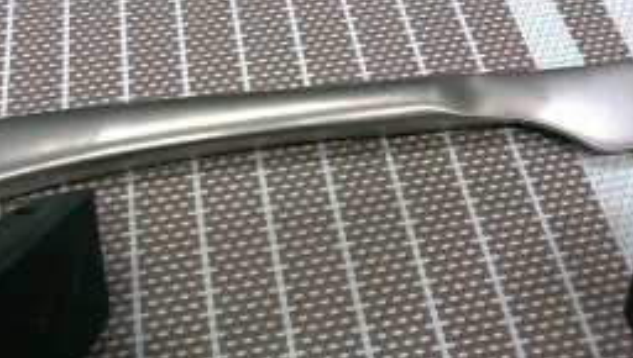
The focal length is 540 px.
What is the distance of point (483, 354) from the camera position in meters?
0.092

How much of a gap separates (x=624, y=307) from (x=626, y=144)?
0.033 m

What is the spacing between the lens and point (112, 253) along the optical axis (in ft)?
0.330

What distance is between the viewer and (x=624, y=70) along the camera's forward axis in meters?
0.114

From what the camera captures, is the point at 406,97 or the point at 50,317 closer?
the point at 50,317

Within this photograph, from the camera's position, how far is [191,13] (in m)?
0.127

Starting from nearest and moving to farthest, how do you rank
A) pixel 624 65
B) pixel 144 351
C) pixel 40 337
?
pixel 40 337
pixel 144 351
pixel 624 65

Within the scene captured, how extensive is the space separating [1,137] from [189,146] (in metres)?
0.036

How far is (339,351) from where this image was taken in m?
0.092

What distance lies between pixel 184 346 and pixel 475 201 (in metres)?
0.061

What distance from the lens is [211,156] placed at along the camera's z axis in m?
0.110

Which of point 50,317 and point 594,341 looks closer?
point 50,317

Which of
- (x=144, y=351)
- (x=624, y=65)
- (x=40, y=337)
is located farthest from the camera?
(x=624, y=65)

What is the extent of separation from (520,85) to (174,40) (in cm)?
7.6

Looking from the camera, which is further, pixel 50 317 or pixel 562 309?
pixel 562 309

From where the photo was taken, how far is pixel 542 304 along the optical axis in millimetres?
96

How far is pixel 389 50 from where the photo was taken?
122 mm

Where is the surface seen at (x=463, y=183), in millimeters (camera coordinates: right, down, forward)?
(29, 1, 107)

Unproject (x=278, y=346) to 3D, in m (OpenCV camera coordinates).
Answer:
(-0.007, 0.029, 0.093)

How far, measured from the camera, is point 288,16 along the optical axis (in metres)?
0.126

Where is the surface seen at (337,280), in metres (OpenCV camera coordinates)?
(0.004, 0.019, 0.098)

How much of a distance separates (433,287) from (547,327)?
0.069ft
